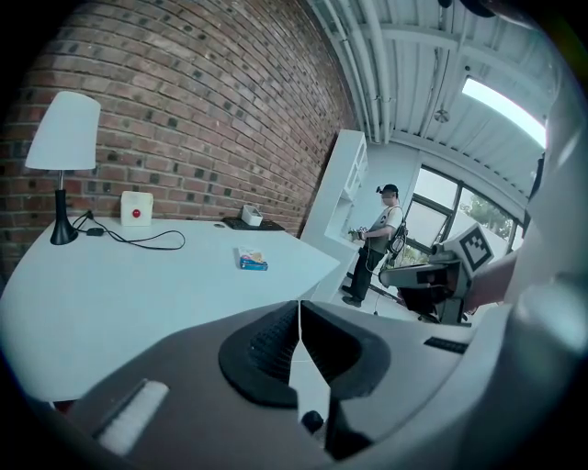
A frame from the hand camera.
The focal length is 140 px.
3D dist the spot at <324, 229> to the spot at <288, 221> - 0.376 m.
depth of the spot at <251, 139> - 0.673 m.
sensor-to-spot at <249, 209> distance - 0.873 m.
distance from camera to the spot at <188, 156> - 0.468 m.
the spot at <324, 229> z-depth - 1.399 m.
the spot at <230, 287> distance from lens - 0.311 m.
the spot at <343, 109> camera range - 1.248 m.
